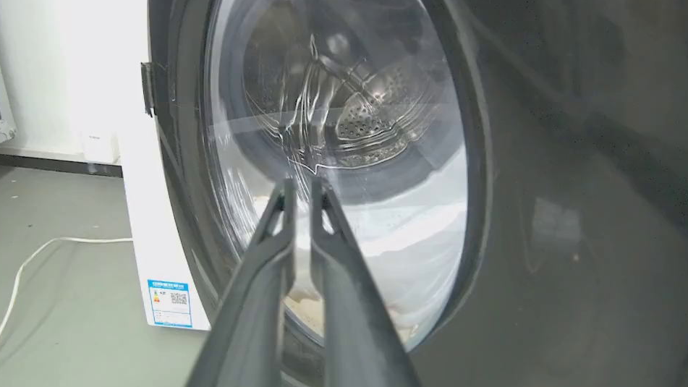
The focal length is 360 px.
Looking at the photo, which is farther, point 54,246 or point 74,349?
point 54,246

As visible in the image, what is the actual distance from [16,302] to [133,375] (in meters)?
0.32

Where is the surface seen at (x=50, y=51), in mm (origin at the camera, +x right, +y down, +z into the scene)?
(-806, -387, 851)

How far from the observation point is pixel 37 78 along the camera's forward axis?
0.89m

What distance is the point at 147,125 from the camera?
1.374 ft

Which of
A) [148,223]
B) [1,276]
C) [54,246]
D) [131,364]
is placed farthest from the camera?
[54,246]

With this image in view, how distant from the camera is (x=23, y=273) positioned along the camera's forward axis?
0.70 meters

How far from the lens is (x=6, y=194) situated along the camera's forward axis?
916 mm

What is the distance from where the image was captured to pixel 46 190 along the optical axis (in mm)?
958

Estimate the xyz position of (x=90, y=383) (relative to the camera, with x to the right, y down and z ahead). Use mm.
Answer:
(-411, 309, 542)

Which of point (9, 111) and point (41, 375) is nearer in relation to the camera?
point (41, 375)

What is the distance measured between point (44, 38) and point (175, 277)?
2.688 feet

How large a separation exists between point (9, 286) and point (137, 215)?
1.523 feet

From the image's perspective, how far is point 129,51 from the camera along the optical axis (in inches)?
14.77

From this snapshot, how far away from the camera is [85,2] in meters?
0.78

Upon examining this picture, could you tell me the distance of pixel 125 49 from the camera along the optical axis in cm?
37.4

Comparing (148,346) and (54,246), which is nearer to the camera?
(148,346)

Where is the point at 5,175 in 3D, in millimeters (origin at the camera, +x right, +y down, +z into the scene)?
(-1071, -53, 990)

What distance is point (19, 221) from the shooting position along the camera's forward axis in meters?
0.83

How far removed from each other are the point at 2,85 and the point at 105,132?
292 mm

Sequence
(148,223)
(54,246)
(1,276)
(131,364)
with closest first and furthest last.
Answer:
(148,223), (131,364), (1,276), (54,246)

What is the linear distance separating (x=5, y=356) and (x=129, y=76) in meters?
0.56

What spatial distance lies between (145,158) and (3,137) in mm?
831
